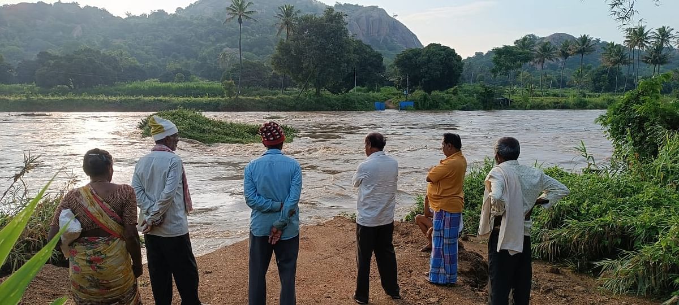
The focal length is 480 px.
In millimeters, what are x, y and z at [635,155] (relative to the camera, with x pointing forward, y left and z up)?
(8078, -5004, -43)

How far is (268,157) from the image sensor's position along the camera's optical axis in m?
3.74

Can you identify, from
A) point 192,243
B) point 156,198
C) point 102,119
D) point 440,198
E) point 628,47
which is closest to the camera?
point 156,198

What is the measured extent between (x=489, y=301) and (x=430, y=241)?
1.73 m

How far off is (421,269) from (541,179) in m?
2.09

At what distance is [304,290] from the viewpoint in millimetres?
5008

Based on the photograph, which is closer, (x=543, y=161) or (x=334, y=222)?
(x=334, y=222)

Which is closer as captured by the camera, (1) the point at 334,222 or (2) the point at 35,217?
(2) the point at 35,217

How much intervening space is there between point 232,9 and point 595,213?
55.3 m

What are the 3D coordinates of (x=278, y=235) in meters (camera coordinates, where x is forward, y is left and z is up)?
(3.71, 0.48, -0.64)

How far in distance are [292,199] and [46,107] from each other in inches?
2146

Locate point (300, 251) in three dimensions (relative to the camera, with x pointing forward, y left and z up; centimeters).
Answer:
(646, 53, -135)

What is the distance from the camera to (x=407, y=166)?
53.7 feet

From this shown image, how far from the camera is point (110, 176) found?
3.42m

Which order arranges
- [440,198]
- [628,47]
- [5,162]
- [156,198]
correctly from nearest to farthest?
1. [156,198]
2. [440,198]
3. [5,162]
4. [628,47]

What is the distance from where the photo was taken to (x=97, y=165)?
3.31 metres

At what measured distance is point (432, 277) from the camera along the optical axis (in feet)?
16.4

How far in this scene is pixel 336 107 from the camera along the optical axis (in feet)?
179

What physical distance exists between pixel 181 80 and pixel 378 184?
7792cm

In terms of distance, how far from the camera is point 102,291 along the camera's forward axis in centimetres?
331

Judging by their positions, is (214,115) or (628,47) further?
(628,47)

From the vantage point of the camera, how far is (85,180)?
12945 mm

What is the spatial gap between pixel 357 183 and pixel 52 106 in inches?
2131
